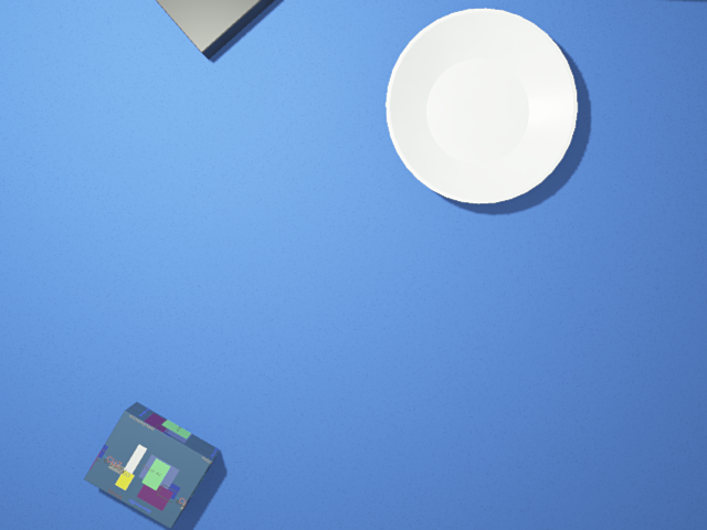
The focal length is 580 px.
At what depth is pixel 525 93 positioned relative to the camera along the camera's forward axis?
49.7 cm

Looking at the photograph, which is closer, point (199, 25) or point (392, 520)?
point (199, 25)

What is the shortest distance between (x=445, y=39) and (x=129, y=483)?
0.464 meters

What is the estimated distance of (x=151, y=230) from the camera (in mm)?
525

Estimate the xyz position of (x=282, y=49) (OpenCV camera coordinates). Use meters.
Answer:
(-0.061, -0.187, 0.508)

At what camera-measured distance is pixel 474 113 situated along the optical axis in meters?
0.500

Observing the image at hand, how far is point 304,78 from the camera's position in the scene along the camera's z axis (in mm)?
509

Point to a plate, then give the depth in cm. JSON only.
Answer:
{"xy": [482, 105], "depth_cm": 49.9}

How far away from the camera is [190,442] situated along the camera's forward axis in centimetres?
52.0

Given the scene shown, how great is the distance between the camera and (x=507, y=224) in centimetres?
51.0

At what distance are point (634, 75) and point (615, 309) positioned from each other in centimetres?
20.8

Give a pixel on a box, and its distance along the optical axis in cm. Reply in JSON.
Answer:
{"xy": [151, 464], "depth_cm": 51.2}

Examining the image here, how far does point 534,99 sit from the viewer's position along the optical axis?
1.624ft

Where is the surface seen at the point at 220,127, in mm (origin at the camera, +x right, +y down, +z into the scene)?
(-115, -120, 515)

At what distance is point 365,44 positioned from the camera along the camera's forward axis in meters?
0.504

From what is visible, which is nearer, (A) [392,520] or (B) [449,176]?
(B) [449,176]

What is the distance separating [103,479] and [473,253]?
37.5 centimetres

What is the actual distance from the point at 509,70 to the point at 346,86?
142 millimetres
